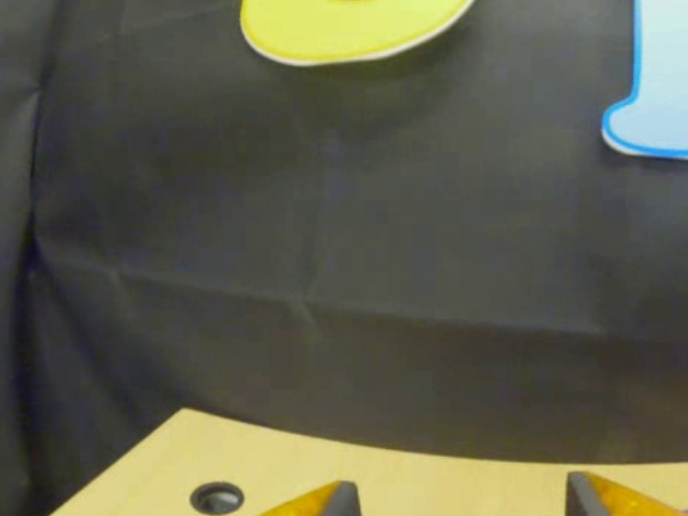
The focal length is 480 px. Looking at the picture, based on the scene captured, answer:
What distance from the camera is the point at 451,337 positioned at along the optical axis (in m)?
0.50

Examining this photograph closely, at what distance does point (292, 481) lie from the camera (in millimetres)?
475

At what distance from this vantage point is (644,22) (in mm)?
344

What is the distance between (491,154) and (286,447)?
0.45 m

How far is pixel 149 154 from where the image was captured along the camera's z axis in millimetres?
646

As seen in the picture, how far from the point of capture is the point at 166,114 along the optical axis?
2.039 ft

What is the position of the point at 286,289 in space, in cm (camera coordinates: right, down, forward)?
(-7.1, 4.4, 58.0)

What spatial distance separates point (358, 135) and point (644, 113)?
299 mm

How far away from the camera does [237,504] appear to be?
43.4cm

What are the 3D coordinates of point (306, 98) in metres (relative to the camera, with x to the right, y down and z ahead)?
(-0.051, -0.208, 0.524)

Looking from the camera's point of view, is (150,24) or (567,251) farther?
(150,24)

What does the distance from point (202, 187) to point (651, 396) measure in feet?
2.04

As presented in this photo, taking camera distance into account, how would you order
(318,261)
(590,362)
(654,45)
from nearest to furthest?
(654,45) < (590,362) < (318,261)

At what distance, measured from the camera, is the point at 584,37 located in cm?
38.1

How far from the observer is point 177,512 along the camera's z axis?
41.6cm

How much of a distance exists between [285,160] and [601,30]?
38.4 cm

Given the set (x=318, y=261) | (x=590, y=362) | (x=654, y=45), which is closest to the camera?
(x=654, y=45)

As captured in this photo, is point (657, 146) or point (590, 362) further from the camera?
point (590, 362)

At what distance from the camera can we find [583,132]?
40.2 centimetres

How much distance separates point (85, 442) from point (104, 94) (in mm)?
870

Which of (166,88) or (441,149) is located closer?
(441,149)

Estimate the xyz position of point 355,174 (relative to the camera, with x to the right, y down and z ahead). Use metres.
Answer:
(0.010, -0.104, 0.513)

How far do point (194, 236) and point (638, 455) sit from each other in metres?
0.65
